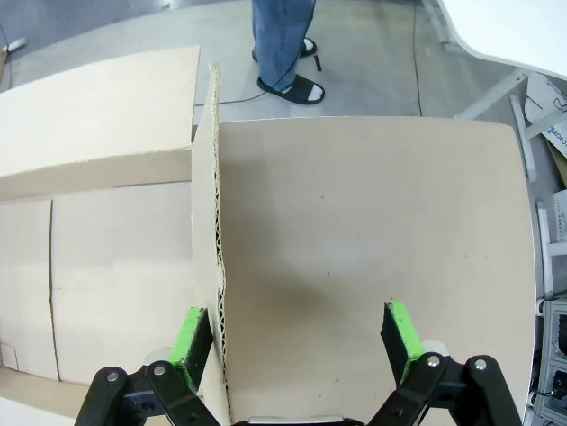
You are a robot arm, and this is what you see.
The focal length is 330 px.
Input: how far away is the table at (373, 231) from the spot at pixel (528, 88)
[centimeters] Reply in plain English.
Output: The distance of the spot at pixel (528, 88) from the table at (373, 231) is about 149.0 cm.
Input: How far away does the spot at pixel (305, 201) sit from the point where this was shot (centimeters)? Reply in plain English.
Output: The depth of the spot at pixel (305, 201) is 35.7 cm.
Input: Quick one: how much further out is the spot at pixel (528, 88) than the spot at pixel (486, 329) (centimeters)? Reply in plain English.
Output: The distance from the camera to the spot at pixel (528, 88) minus the distance to the spot at pixel (486, 329) comes out to 83.8 cm.
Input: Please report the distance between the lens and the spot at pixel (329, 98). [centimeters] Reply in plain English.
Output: In this image, the depth of the spot at pixel (329, 98) is roughly 127.4 cm.
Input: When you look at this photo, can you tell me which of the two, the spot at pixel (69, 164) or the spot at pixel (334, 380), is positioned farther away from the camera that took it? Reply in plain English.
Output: In terms of distance to the camera, between the spot at pixel (69, 164) and the spot at pixel (334, 380) the larger belongs to the spot at pixel (334, 380).
